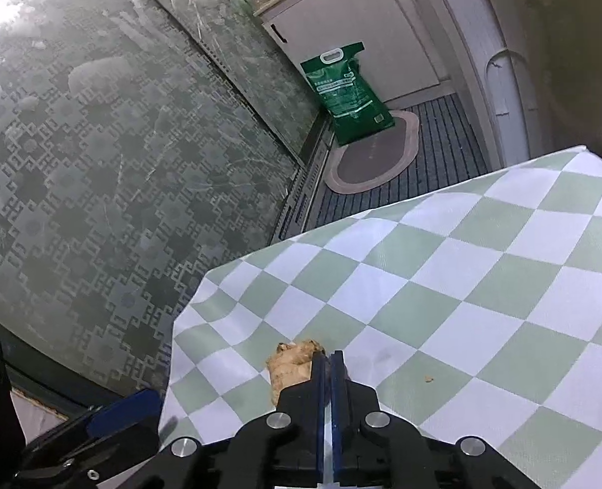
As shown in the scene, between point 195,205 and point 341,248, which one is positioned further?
point 195,205

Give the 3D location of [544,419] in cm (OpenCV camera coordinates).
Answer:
(8.4, 5.9, 6.8)

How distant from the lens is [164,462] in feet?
0.175

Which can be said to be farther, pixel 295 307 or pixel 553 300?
pixel 295 307

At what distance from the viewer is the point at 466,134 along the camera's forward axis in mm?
904

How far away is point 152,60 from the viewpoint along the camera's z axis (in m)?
0.649

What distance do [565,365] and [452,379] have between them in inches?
1.87

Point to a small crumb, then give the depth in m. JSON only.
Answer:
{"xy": [428, 379], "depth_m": 0.110}

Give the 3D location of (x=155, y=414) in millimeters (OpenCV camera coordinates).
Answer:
(-99, 107, 161)

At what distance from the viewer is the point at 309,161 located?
118.8cm

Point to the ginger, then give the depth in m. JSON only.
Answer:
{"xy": [290, 367], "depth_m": 0.141}

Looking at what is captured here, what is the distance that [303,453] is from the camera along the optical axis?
64 millimetres

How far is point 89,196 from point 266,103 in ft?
2.600

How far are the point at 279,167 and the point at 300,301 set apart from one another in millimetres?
887

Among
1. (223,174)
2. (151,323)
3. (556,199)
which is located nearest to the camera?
(556,199)

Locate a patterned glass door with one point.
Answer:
(78, 168)

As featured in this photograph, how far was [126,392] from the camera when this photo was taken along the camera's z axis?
1.501 feet

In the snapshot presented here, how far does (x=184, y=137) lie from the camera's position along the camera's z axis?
71.2cm

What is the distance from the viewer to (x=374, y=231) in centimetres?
17.5

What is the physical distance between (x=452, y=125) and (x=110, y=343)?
1.221 meters
